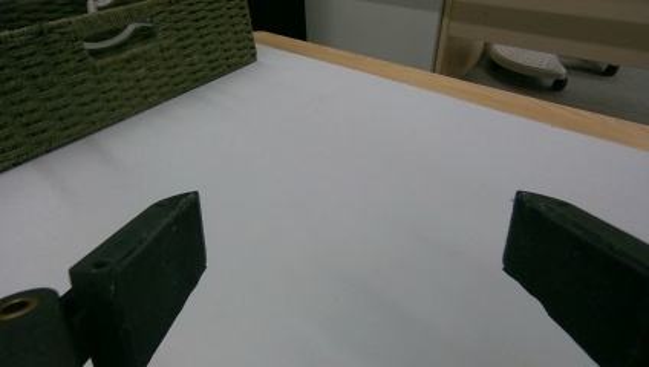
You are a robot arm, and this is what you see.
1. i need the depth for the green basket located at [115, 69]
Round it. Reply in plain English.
Depth: 39 centimeters.
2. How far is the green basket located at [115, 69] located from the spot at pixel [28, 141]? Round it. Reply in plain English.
Straight line: 12 centimeters.
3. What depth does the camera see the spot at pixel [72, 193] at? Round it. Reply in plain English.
Around 32 centimeters.
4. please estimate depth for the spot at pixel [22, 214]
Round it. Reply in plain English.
Its depth is about 30 centimeters.
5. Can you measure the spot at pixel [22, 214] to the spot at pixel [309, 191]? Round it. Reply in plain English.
I get 27 centimeters.
